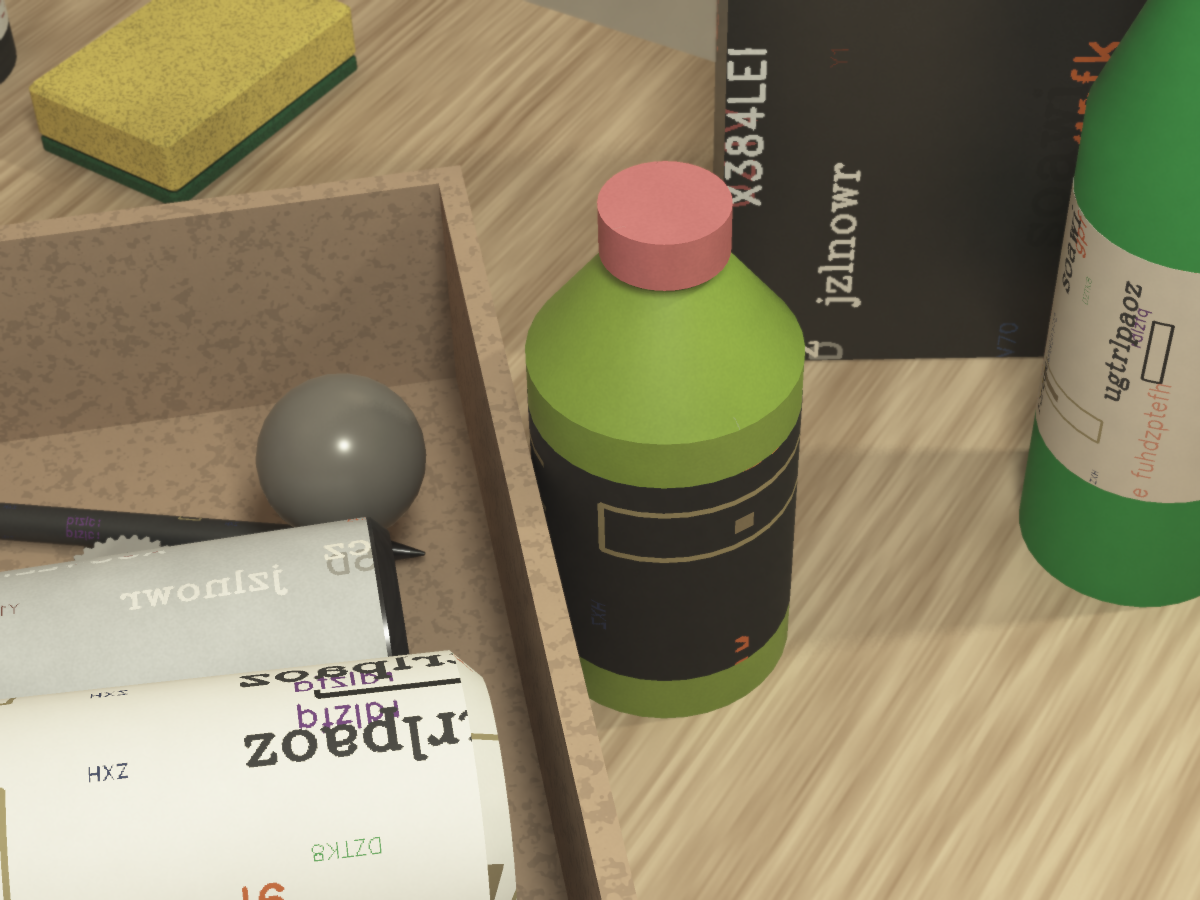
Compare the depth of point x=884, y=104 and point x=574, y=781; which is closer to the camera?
point x=574, y=781

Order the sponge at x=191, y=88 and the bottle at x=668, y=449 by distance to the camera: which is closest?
the bottle

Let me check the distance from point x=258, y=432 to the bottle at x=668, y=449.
182 millimetres

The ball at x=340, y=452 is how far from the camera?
527 millimetres

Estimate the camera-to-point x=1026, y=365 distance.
647 millimetres

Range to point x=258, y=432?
629 millimetres

